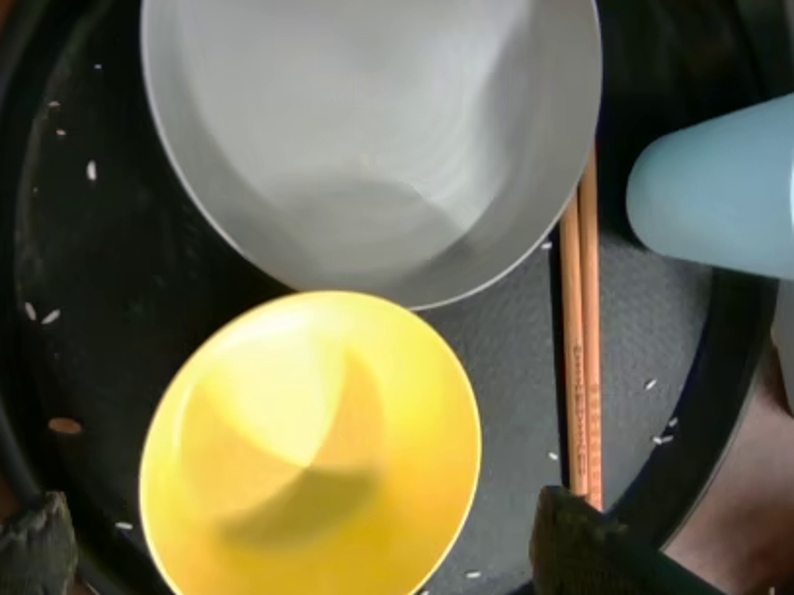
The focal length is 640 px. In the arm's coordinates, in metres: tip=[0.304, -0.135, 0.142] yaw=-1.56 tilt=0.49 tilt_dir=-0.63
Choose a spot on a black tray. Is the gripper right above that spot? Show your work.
Black tray: at (100, 250)
Going straight down, the gripper lands at: (193, 377)
Error right in the picture ≈ -0.029 m
Error up in the picture ≈ 0.041 m
Picture right, in the arm's axes = (cos(yaw), sin(yaw)) = (cos(-1.56), sin(-1.56)) = (0.011, -1.000)
Picture up, in the arm's axes = (-sin(yaw), cos(yaw)) = (1.000, 0.011)
Move = error right × picture right + error up × picture up = -0.029 × (0.011, -1.000) + 0.041 × (1.000, 0.011) = (0.041, 0.029) m
New position = tip + move = (0.304, -0.135) + (0.041, 0.029) = (0.345, -0.106) m
Distance to move = √(0.041² + 0.029²) = 0.050 m
Lined up (within 0.02 m)? 0.050 ≥ 0.02, so no
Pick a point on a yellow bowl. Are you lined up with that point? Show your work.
Yellow bowl: at (313, 453)
Going straight down, the gripper lands at: (193, 377)
Error right in the picture ≈ 0.053 m
Error up in the picture ≈ -0.039 m
Picture right, in the arm's axes = (cos(yaw), sin(yaw)) = (cos(-1.56), sin(-1.56)) = (0.011, -1.000)
Picture up, in the arm's axes = (-sin(yaw), cos(yaw)) = (1.000, 0.011)
Move = error right × picture right + error up × picture up = 0.053 × (0.011, -1.000) + (-0.039) × (1.000, 0.011) = (-0.038, -0.053) m
New position = tip + move = (0.304, -0.135) + (-0.038, -0.053) = (0.266, -0.188) m
Distance to move = √((-0.038)² + (-0.053)²) = 0.065 m
Lined up (within 0.02 m)? 0.065 ≥ 0.02, so no
